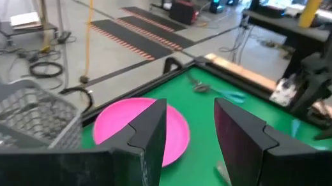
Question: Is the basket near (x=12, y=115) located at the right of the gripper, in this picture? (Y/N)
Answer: N

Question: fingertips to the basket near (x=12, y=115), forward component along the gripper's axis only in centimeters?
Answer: 14.6 centimetres

